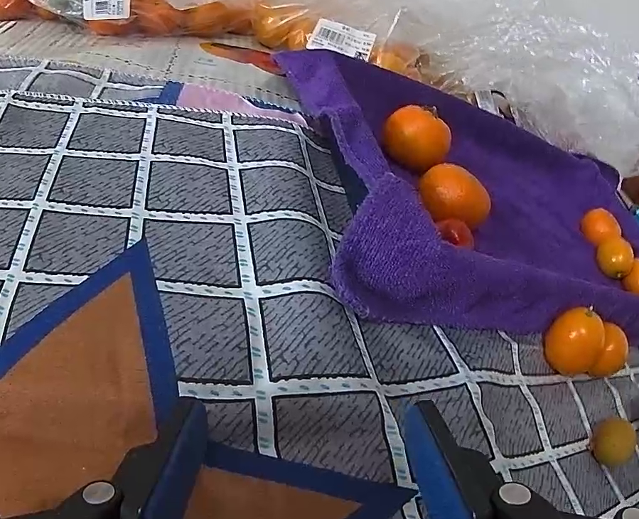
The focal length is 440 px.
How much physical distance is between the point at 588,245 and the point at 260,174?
0.927ft

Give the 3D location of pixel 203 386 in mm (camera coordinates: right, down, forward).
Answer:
(-34, 37, 121)

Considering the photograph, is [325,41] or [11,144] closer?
[11,144]

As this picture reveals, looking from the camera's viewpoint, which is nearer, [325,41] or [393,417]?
[393,417]

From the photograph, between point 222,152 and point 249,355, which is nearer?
point 249,355

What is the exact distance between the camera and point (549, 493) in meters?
0.138

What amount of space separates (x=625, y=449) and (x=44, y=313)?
244 mm

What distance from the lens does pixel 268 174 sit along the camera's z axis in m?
0.204

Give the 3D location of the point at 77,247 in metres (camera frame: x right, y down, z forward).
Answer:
(-0.087, -0.006, 0.140)

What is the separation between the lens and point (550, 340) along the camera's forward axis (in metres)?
0.197

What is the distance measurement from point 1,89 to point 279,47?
25.2 cm

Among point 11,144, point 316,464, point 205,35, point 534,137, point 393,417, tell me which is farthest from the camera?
point 534,137

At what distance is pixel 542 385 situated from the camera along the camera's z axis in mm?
185

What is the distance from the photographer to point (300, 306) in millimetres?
155

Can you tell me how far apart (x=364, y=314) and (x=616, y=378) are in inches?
7.26

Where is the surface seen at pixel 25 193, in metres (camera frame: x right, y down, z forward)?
(-0.119, -0.029, 0.147)

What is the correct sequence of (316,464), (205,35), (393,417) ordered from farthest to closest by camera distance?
(205,35), (393,417), (316,464)

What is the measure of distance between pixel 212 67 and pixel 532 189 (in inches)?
10.91

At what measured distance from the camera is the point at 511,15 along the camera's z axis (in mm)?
380

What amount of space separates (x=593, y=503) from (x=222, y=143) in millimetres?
250

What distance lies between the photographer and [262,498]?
0.343ft

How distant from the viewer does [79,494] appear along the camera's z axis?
0.218ft

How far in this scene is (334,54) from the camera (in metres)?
0.286
